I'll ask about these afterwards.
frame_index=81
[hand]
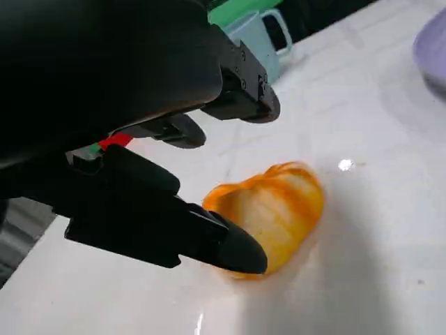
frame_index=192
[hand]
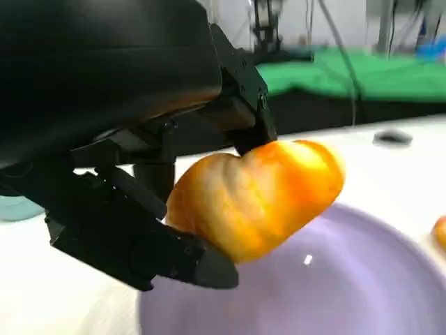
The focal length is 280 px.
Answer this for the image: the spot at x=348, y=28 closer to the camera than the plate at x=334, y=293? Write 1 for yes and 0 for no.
0
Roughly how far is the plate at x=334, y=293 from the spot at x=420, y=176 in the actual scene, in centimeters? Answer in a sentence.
A string stretched from the plate at x=334, y=293 to the spot at x=420, y=176 would measure 23.4 cm.
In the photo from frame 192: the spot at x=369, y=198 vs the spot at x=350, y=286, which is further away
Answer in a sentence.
Given the spot at x=369, y=198 and the spot at x=350, y=286, the farther one from the lens is the spot at x=369, y=198.
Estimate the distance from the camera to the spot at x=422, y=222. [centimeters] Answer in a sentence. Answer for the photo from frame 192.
The spot at x=422, y=222 is at a depth of 26.0 cm.
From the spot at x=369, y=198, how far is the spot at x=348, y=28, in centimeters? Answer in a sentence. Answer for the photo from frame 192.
A straight line from the spot at x=369, y=198 to the spot at x=348, y=28 would be 152.4 cm long.
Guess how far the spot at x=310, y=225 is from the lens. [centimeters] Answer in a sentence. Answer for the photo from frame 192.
The spot at x=310, y=225 lies at roughly 25.0 cm from the camera.
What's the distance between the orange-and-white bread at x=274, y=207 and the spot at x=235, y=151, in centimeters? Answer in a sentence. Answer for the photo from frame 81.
The direct distance between the orange-and-white bread at x=274, y=207 and the spot at x=235, y=151 works out to 17.9 cm.
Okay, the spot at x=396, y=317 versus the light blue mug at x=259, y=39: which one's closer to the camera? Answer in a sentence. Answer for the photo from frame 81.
Of the spot at x=396, y=317 and the light blue mug at x=259, y=39, the shallower in depth is the spot at x=396, y=317.
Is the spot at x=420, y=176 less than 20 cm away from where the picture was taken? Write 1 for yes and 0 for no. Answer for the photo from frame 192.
0
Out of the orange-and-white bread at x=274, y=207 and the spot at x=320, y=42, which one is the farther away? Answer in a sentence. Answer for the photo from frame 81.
Between the orange-and-white bread at x=274, y=207 and the spot at x=320, y=42, the greater distance from the camera belongs to the spot at x=320, y=42.
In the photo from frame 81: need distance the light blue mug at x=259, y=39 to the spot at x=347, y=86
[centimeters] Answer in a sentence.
Between the light blue mug at x=259, y=39 and the spot at x=347, y=86, the distance is 15.5 cm.
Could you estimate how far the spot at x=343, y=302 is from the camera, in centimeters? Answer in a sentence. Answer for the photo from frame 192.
The depth at the spot at x=343, y=302 is 18.7 cm.
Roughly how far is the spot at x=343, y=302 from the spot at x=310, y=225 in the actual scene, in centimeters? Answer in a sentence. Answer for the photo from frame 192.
Measured in 3D, the distance from the spot at x=343, y=302 to the spot at x=310, y=225 is 7.5 cm.
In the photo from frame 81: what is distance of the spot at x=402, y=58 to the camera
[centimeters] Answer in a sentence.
Measured from the camera, the spot at x=402, y=58 is 29.5 cm away.
